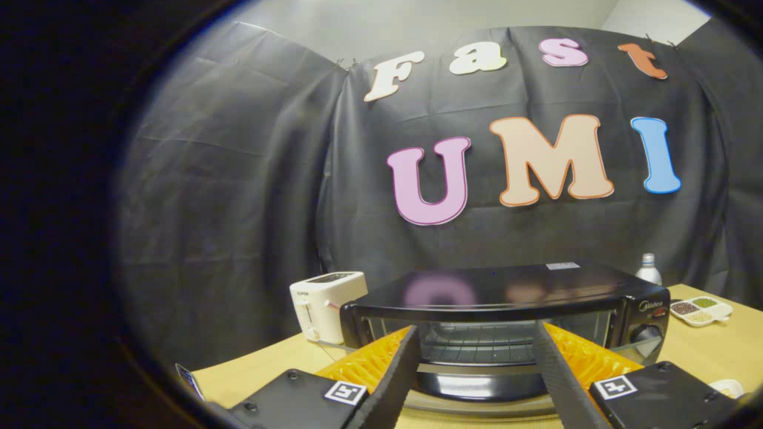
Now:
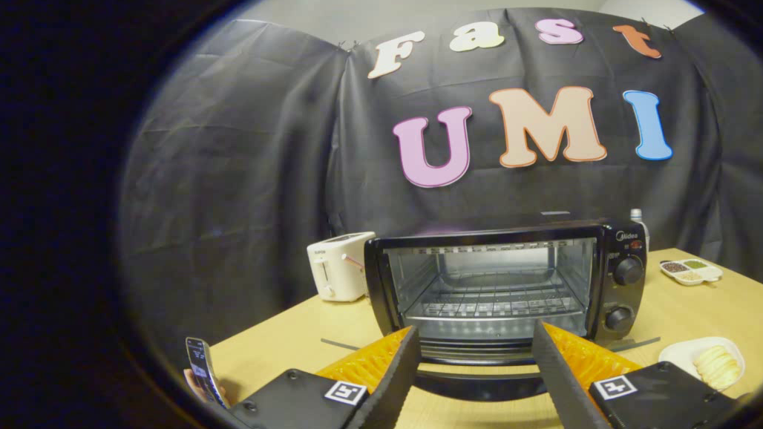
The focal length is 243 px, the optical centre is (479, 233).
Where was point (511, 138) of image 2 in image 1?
[513, 173]
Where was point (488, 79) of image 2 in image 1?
[489, 106]
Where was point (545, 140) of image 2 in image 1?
[548, 176]
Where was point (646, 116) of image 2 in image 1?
[654, 146]
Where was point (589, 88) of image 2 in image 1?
[596, 116]
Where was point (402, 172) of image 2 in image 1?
[396, 207]
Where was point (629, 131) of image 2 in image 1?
[636, 162]
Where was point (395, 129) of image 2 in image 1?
[390, 160]
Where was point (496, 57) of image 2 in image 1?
[498, 81]
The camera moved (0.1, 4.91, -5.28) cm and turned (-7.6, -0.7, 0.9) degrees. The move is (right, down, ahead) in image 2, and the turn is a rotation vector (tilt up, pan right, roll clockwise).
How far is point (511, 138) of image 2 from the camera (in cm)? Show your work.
Match in image 1: (513, 173)
Lens distortion: too large to triangulate
Depth ≈ 71.0 cm
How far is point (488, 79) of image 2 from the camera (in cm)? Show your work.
Match in image 1: (489, 106)
Lens distortion: too large to triangulate
Depth ≈ 68.7 cm
